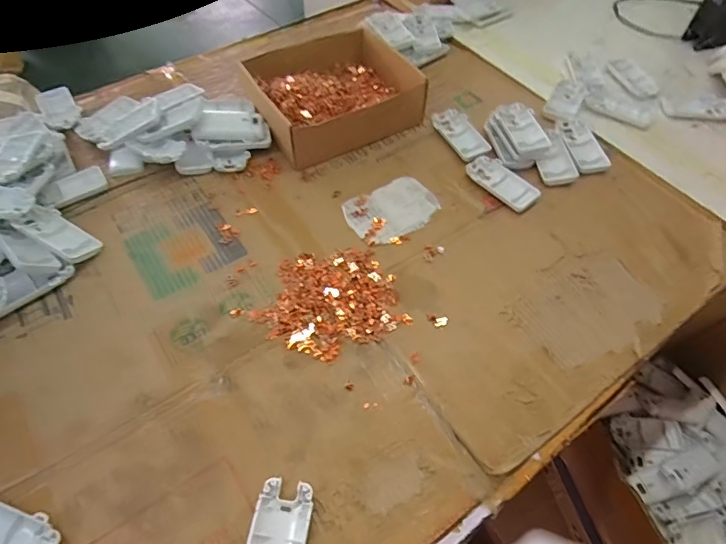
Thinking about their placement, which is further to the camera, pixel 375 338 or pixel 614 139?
pixel 614 139

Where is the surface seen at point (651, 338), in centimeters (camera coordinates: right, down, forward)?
(30.3, 7.0, 49.0)

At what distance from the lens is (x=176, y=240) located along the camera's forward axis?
545mm

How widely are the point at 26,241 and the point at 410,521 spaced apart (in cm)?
48.0

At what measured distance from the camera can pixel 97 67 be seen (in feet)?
6.351

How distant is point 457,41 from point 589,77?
0.224 m

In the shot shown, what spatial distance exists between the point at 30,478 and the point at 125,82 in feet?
1.899

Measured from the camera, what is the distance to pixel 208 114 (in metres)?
0.605

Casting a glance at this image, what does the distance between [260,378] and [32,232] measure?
30.4cm

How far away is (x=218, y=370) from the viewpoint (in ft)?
1.500

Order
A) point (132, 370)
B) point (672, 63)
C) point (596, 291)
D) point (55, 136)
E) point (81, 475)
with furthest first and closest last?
point (672, 63) > point (55, 136) > point (596, 291) > point (132, 370) > point (81, 475)

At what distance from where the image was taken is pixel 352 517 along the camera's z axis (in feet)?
1.294

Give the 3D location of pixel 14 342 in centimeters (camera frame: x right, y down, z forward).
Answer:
(-35.0, 7.1, 46.8)

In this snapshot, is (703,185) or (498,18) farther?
(498,18)

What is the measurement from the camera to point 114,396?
0.439 meters

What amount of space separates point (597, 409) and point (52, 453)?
50.4 centimetres

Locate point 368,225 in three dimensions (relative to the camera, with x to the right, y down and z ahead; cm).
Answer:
(0.7, -5.6, 56.6)

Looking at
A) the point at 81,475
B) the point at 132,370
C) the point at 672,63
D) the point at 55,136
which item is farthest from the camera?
the point at 672,63

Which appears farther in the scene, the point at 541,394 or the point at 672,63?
the point at 672,63

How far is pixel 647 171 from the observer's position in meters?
0.622

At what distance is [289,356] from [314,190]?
22.8 centimetres

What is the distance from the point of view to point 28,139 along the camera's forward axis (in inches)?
22.88

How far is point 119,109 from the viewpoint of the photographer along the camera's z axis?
672 millimetres
